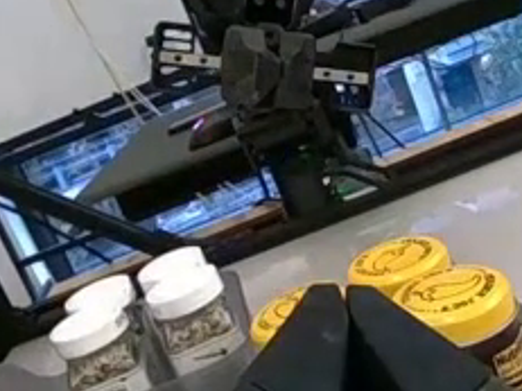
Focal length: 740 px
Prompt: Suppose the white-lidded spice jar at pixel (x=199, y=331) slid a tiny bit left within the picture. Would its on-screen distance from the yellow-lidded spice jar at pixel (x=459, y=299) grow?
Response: yes

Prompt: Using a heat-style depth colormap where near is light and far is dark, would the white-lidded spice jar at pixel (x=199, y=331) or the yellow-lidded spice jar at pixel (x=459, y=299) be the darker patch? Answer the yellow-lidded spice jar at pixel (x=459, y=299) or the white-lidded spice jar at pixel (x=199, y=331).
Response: the white-lidded spice jar

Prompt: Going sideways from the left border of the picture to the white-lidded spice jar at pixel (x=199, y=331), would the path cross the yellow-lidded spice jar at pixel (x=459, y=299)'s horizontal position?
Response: no

